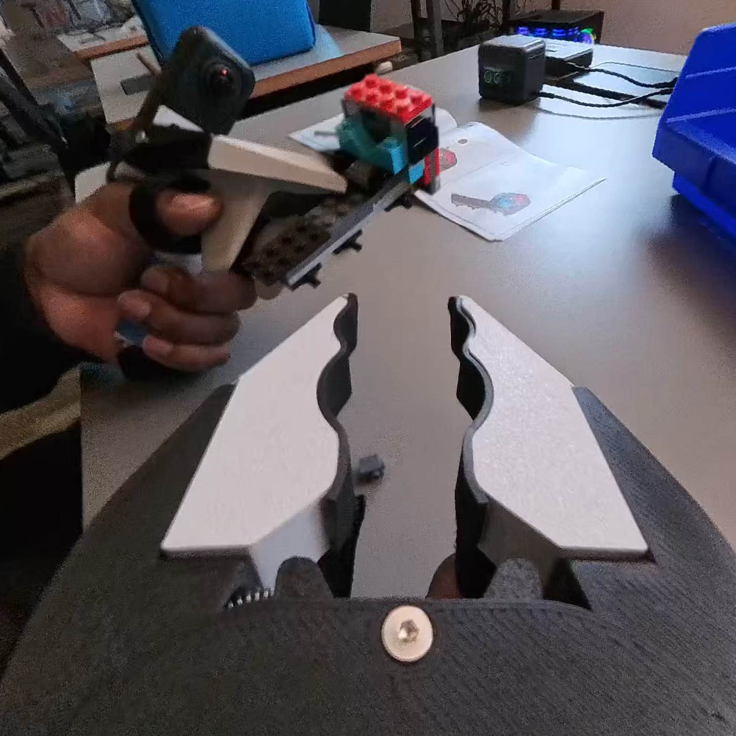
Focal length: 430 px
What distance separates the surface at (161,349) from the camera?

23.3 cm

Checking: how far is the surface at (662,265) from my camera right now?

25.6 cm

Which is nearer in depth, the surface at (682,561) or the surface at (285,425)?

the surface at (682,561)

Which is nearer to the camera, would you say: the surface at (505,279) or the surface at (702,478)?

the surface at (702,478)

